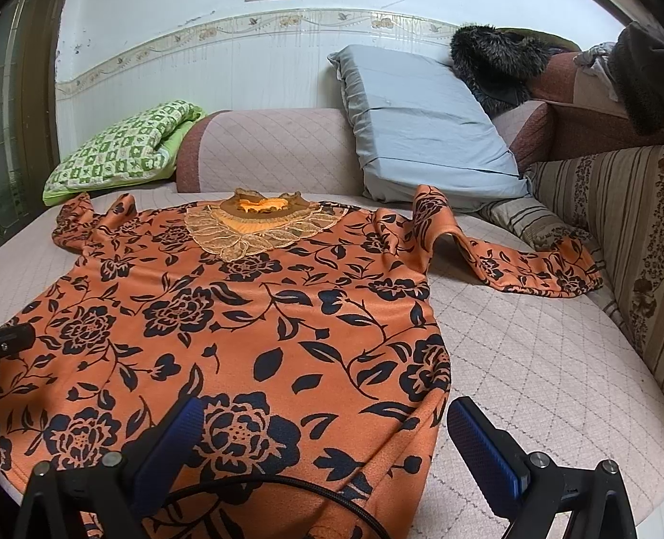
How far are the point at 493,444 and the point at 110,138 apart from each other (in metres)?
0.909

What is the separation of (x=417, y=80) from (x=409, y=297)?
46.5 cm

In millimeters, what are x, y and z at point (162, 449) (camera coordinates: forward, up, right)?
(63, -52, -50)

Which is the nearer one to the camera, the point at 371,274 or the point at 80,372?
the point at 80,372

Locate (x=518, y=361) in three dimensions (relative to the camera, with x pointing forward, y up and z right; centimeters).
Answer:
(19.9, -7.1, 15.8)

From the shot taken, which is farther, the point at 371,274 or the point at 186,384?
the point at 371,274

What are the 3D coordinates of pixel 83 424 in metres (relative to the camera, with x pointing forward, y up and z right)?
(0.118, -0.096, -0.164)

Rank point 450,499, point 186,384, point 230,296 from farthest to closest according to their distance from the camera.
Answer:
1. point 230,296
2. point 186,384
3. point 450,499

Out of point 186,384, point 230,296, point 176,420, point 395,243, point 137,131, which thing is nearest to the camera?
point 176,420

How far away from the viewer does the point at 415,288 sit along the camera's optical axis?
25.7 centimetres

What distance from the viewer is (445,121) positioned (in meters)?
0.468

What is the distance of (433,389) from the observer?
165mm

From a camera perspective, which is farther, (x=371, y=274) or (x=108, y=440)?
(x=371, y=274)

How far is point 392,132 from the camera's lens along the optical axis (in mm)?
468

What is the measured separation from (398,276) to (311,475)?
0.194 metres

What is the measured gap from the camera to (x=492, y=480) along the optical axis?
6.1 centimetres

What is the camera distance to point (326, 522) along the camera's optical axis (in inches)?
3.75

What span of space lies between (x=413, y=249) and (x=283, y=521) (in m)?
0.274

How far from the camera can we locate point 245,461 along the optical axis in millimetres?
126

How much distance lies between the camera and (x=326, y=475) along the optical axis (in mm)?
124

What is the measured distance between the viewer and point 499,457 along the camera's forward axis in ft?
0.200

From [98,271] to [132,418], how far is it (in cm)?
19.4
